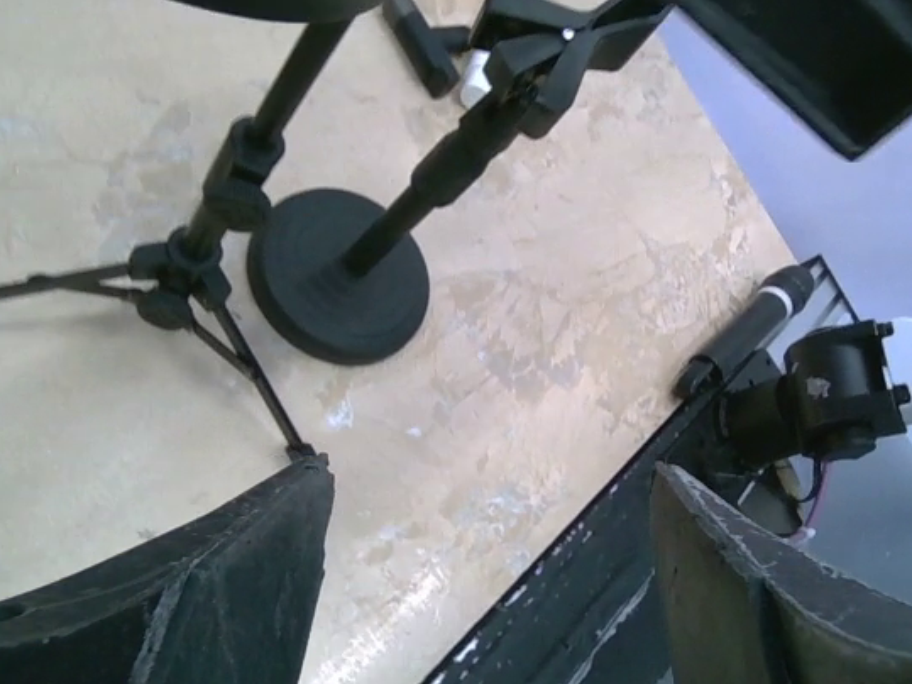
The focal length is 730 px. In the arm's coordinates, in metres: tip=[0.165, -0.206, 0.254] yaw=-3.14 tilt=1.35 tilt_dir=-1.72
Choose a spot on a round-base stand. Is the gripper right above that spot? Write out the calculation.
Round-base stand: pixel (347, 315)
Spot straight below the gripper: (191, 605)
Gap right in the picture ≈ 0.049 m
Gap up in the picture ≈ 0.159 m
Picture right, in the arm's axes = (cos(yaw), sin(yaw)) = (cos(-3.14), sin(-3.14)) = (-1.000, -0.002)
Picture up, in the arm's axes = (-sin(yaw), cos(yaw)) = (0.002, -1.000)
Move = gap right * picture right + gap up * picture up = 0.049 * (-1.000, -0.002) + 0.159 * (0.002, -1.000) = (-0.049, -0.159) m
Target = tip + move = (0.165, -0.206) + (-0.049, -0.159) = (0.116, -0.365) m
Length of the move = sqrt((-0.049)^2 + (-0.159)^2) = 0.166 m
Lined up (within 0.02 m)? 0.166 >= 0.02, so no
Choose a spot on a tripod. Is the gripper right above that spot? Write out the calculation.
Tripod: pixel (173, 264)
Spot straight below the gripper: (191, 605)
Gap right in the picture ≈ -0.049 m
Gap up in the picture ≈ 0.126 m
Picture right, in the arm's axes = (cos(yaw), sin(yaw)) = (cos(-3.14), sin(-3.14)) = (-1.000, -0.002)
Picture up, in the arm's axes = (-sin(yaw), cos(yaw)) = (0.002, -1.000)
Move = gap right * picture right + gap up * picture up = -0.049 * (-1.000, -0.002) + 0.126 * (0.002, -1.000) = (0.049, -0.126) m
Target = tip + move = (0.165, -0.206) + (0.049, -0.126) = (0.214, -0.332) m
Length of the move = sqrt(0.049^2 + (-0.126)^2) = 0.135 m
Lined up (within 0.02 m)? 0.135 >= 0.02, so no
